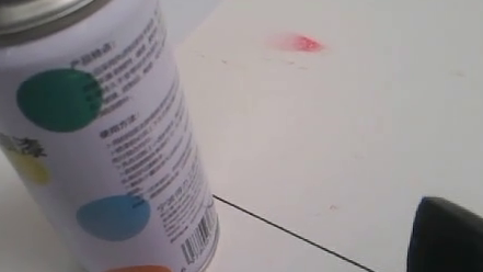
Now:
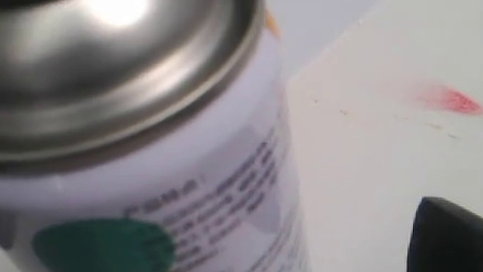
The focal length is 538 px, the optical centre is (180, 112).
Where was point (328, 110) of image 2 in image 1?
[211, 61]
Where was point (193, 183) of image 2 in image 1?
[108, 46]
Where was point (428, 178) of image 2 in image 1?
[286, 98]
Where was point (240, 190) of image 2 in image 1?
[137, 56]
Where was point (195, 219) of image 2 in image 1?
[112, 72]
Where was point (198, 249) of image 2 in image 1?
[116, 94]
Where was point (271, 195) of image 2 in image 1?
[156, 65]
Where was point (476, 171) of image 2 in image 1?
[319, 88]
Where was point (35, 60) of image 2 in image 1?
out of view
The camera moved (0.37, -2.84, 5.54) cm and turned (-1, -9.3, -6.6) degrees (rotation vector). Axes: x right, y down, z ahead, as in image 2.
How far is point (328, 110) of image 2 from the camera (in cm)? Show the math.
In image 1: (211, 61)
Lens distortion: small
With the camera's turn undone = (211, 61) rotated by (1, 9.3, 6.6) degrees = (307, 59)
Disparity in y = 59 - 110 = -51 px
Pixels from centre = 59 - 112 = -53 px
Depth = (focal length * move down - pixels from centre * move ahead) / disparity = (538 * (-2.84) - (-53) * 5.54) / (-51) = (-1527.92 - (-293.62)) / (-51) = -1234.3 / (-51) = 24.2 cm
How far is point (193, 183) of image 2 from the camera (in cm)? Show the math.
In image 1: (108, 46)
Lens distortion: small
With the camera's turn undone = (108, 46) rotated by (1, 9.3, 6.6) degrees = (204, 34)
Disparity in y = 34 - 183 = -149 px
Pixels from centre = 34 - 112 = -78 px
Depth = (focal length * move down - pixels from centre * move ahead) / disparity = (538 * (-2.84) - (-78) * 5.54) / (-149) = (-1527.92 - (-432.12)) / (-149) = -1095.8 / (-149) = 7.4 cm
